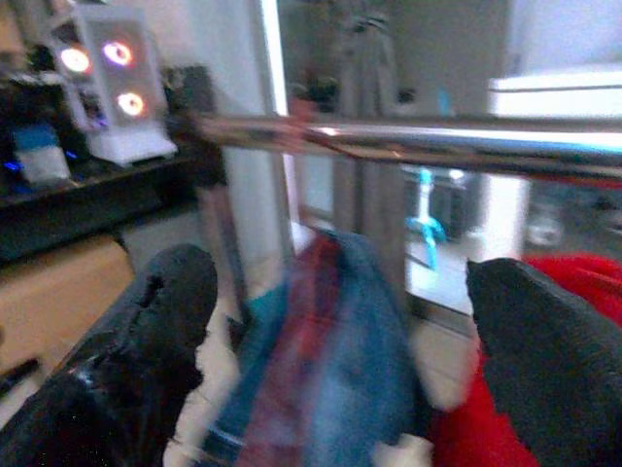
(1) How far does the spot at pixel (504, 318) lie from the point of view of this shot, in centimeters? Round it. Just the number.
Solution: 9
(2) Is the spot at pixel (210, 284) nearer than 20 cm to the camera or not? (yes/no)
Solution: Yes
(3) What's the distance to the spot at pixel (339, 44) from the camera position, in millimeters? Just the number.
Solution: 973
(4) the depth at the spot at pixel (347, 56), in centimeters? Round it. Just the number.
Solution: 98
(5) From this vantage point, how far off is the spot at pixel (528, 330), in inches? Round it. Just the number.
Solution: 3
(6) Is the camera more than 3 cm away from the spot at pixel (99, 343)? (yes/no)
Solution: Yes
